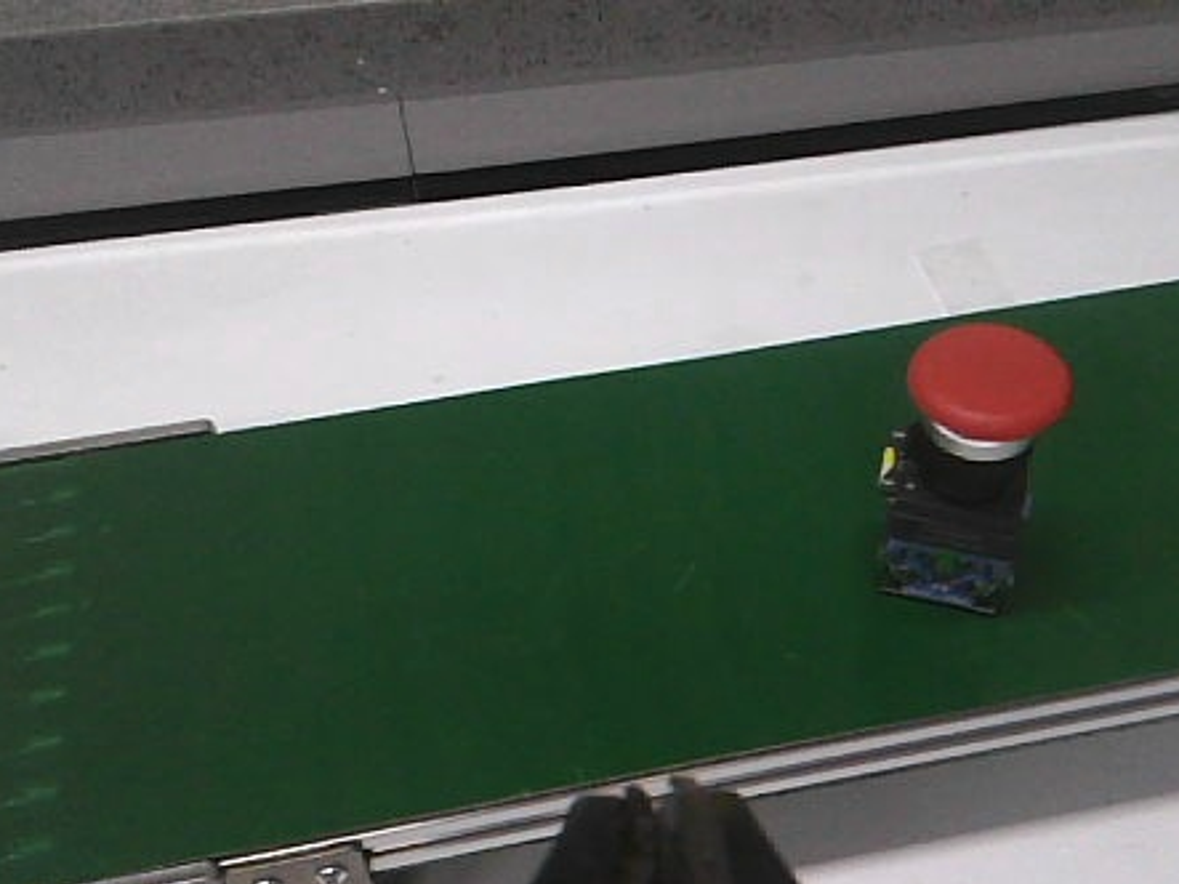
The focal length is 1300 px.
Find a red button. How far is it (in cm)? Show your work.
Pixel: (991, 384)
Edge pixels: (908, 382), (1071, 382)
Size in the image = 1071 - 908 = 163 px
Real size ≈ 3.8 cm
Distance = focal length × real size / size in the image = 1300 × 3.8 / 163 = 30.3 cm
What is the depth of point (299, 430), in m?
0.41
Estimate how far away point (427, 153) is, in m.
0.58
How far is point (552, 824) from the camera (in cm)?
33.3
